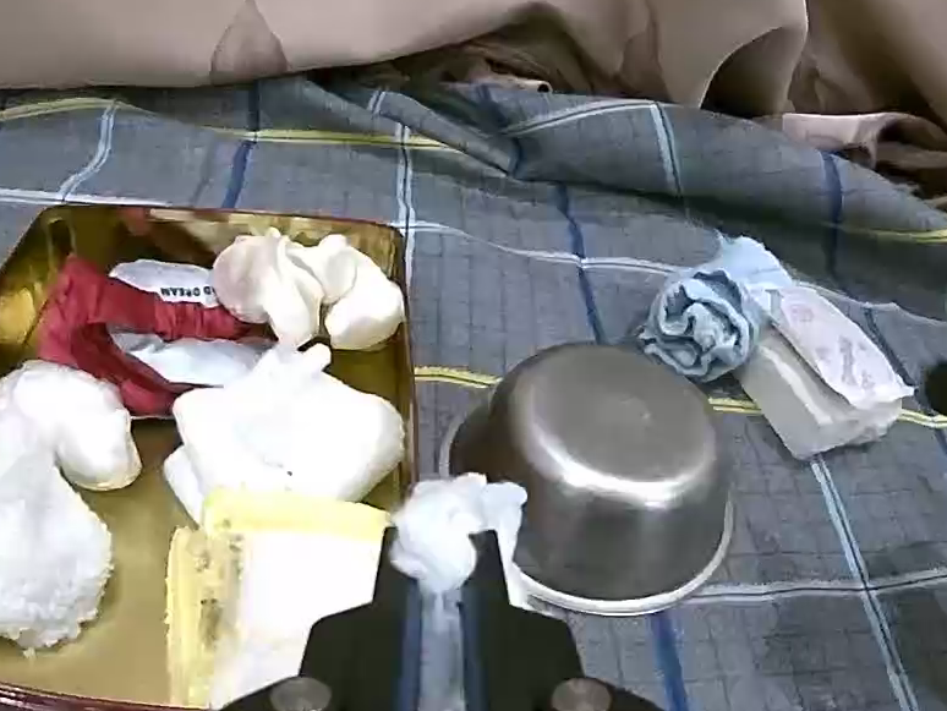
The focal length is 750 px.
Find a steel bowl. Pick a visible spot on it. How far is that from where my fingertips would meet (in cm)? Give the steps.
Where the fingertips would meet: pixel (435, 544), depth ≈ 13.1 cm
Steel bowl: pixel (608, 444), depth ≈ 26.8 cm
Ahead = object depth − fingertip depth = 26.8 − 13.1 = 13.7 cm
Right of the fingertips ≈ 6.3 cm
Down from the fingertips ≈ 0.0 cm
Straight-line distance = √(ahead² + right² + down²) = √(13.7² + 6.3² + 0.0²) = 15.1 cm
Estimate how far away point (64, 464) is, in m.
0.239
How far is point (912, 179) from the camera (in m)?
0.498
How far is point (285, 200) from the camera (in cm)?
43.4
